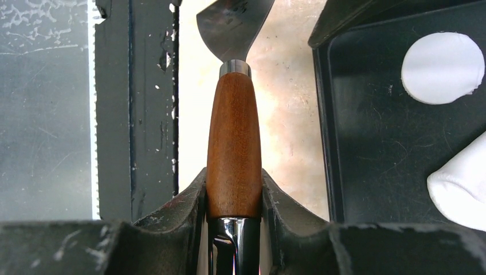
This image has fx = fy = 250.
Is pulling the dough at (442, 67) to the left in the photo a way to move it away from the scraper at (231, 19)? no
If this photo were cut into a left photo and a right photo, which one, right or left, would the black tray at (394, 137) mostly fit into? right
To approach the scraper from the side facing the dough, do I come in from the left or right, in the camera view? right
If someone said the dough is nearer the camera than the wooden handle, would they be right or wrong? wrong
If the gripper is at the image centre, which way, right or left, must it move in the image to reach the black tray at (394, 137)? right
